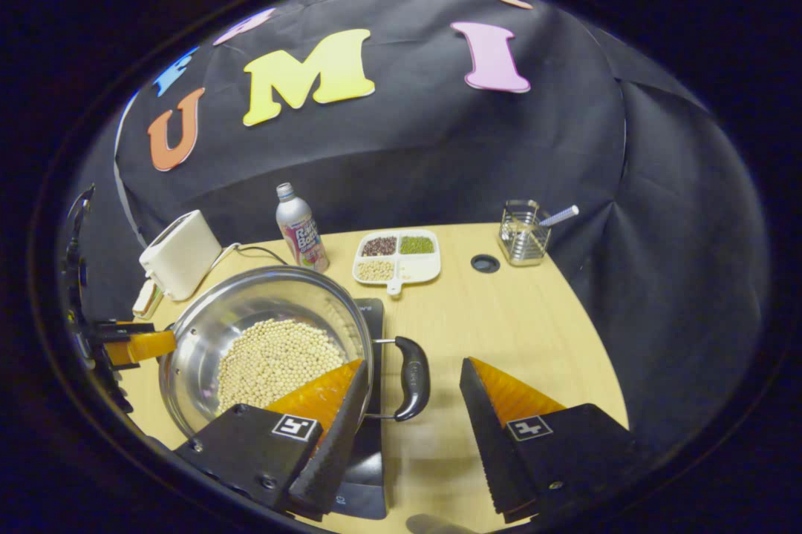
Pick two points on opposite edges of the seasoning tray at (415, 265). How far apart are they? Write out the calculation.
Actual size: about 15.9 cm
Opposite edges: (353, 265), (440, 260)
Size in pixels = sqrt((440 - 353)^2 + (265 - 260)^2) = 87 px
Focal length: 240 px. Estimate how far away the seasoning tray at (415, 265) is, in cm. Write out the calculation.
Depth = focal length * actual size / size in pixels = 240 * 15.9 / 87 = 43.9 cm
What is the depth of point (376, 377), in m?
0.233
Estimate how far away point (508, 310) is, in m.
0.337
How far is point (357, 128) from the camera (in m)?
0.464
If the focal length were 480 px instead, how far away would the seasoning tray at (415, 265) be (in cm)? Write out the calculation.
Depth = focal length * actual size / size in pixels = 480 * 15.9 / 87 = 87.7 cm
